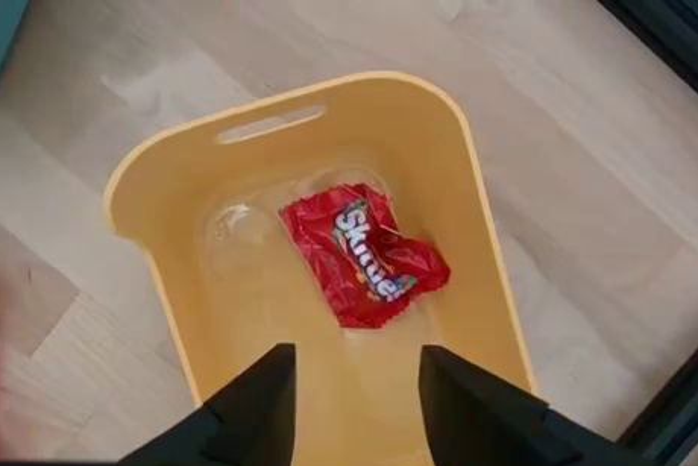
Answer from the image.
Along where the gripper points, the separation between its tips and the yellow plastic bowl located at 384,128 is one hundred thirty-four millimetres.
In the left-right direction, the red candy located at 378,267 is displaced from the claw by twenty millimetres right.
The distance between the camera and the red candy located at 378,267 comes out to two hundred forty-five millimetres.
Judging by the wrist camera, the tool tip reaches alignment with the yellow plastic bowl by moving up.
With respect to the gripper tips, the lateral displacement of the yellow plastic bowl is twenty millimetres right.
